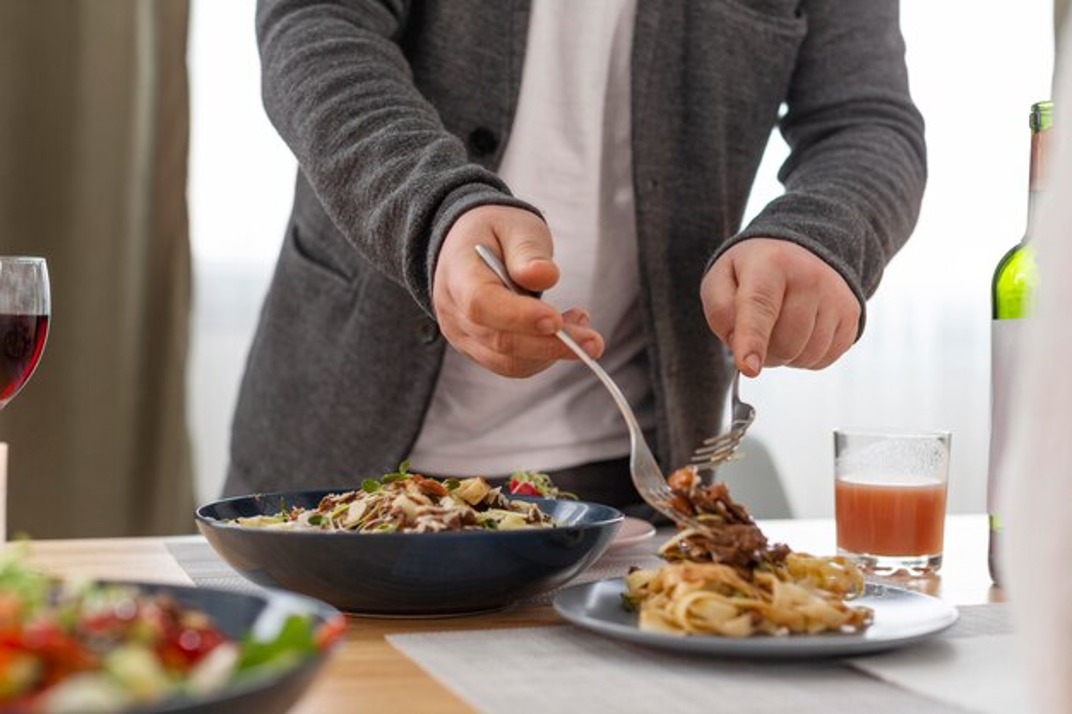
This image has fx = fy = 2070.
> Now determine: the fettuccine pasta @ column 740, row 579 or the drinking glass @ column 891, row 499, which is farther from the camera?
The drinking glass
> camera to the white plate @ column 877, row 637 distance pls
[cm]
Approximately 106.6 centimeters
